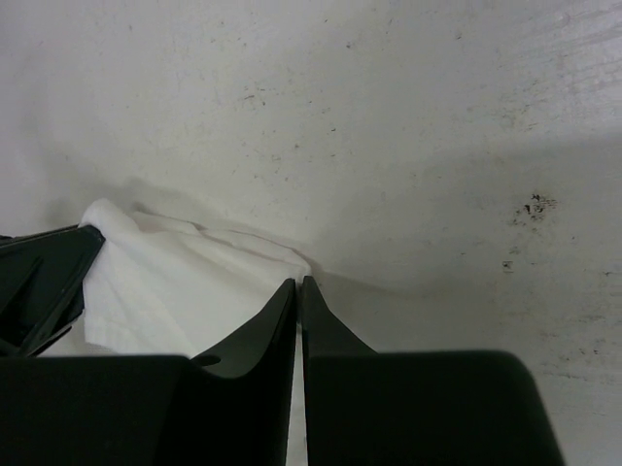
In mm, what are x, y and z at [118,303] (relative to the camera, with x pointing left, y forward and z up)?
(111, 217, -38)

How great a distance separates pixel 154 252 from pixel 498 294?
0.526ft

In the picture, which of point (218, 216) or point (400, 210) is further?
point (218, 216)

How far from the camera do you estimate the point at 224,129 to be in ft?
0.580

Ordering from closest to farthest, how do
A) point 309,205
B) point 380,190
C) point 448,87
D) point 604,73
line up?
point 604,73 → point 448,87 → point 380,190 → point 309,205

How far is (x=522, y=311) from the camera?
0.111 meters

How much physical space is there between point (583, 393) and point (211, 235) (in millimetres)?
161

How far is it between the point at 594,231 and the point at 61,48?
33.4 cm

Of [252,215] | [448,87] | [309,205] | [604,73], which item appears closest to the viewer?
[604,73]

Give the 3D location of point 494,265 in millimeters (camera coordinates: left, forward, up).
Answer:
(-54, 113, -9)

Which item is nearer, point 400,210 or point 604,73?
point 604,73

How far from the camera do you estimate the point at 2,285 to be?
213mm

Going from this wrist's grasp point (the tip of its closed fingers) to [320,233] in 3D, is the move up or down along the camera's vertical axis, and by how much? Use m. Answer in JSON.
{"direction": "up", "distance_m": 0.020}

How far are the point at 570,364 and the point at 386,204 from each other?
0.234 feet

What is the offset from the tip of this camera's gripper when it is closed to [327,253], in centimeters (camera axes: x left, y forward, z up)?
(-1.1, 0.5, 1.2)

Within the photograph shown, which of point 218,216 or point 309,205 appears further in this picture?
point 218,216

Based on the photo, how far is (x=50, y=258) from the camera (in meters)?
0.216

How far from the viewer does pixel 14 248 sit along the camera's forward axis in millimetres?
213

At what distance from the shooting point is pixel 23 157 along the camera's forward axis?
1.252 feet

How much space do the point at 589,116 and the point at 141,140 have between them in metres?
0.218

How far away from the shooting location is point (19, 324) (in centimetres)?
21.8

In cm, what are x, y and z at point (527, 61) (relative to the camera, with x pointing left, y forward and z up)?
(-5.5, 9.7, 4.5)

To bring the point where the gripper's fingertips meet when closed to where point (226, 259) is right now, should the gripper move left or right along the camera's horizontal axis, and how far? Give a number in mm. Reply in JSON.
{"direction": "left", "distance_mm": 36}

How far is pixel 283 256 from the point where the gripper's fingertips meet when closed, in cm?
2.2

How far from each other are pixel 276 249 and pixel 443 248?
0.075 meters

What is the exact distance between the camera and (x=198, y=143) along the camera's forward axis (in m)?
0.192

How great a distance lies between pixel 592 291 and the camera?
0.099 m
